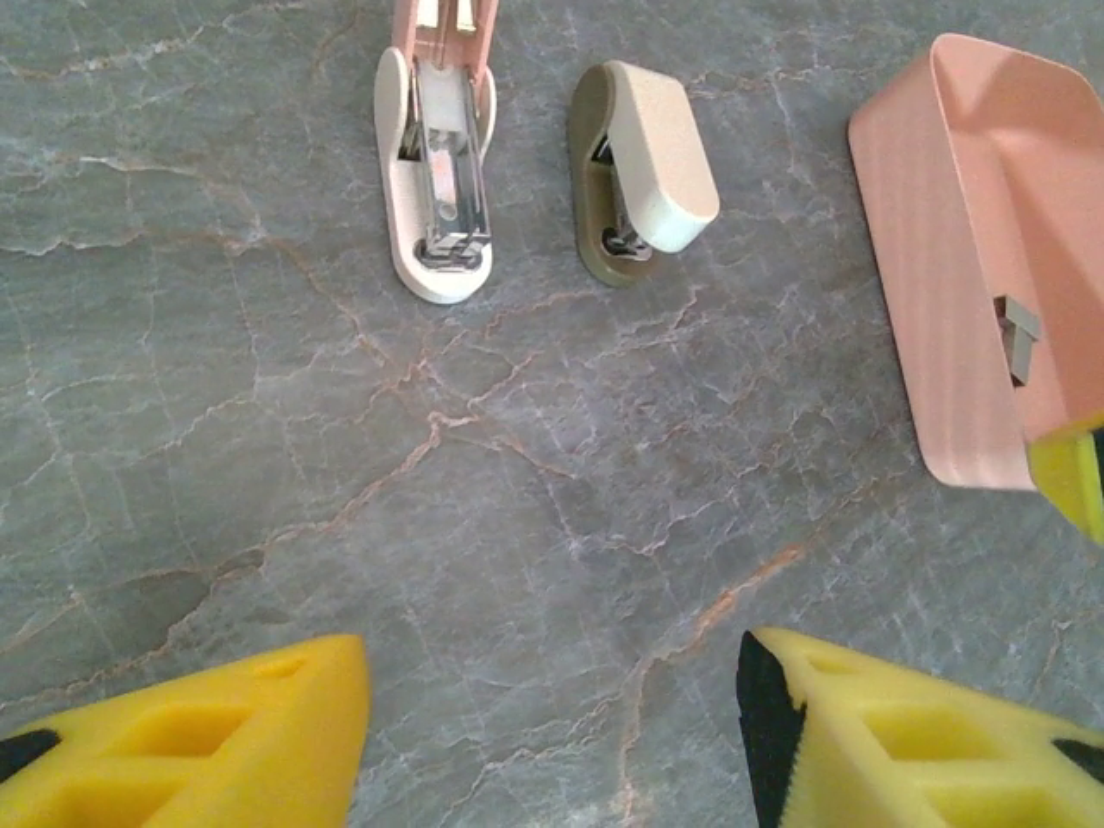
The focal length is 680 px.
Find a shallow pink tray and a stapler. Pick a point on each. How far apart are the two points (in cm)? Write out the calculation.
Shallow pink tray: pixel (978, 150), depth ~ 33.2 cm
Stapler: pixel (435, 102), depth ~ 17.9 cm
Offset in the image plane ~ 24.8 cm
Depth offset = 33.2 - 17.9 = 15.3 cm
Total distance = sqrt(offset in the image plane**2 + depth offset**2) = sqrt(24.8**2 + 15.3**2) = 29.1 cm
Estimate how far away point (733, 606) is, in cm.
21.8
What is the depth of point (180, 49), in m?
0.173
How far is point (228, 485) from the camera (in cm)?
15.9
